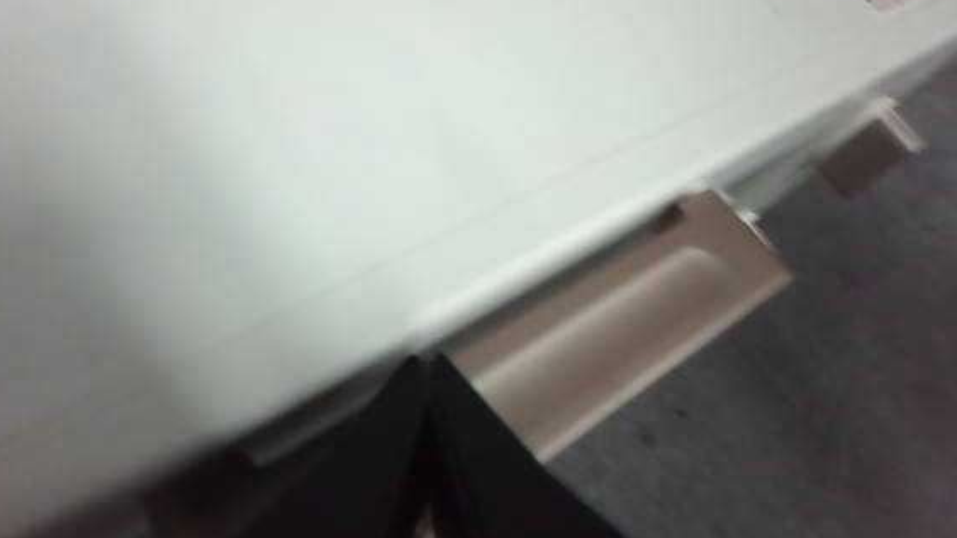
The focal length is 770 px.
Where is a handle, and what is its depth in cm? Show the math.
Pixel: (635, 309)
Endpoints: (589, 273), (663, 374)
Apparent size = √((663 - 589)² + (374 - 273)²) = 125 px
Actual size ≈ 2.3 cm
Depth = focal length × actual size / apparent size = 770 × 2.3 / 125 = 14.2 cm
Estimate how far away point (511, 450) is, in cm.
8.7
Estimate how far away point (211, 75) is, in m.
0.14
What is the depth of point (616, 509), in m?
0.33
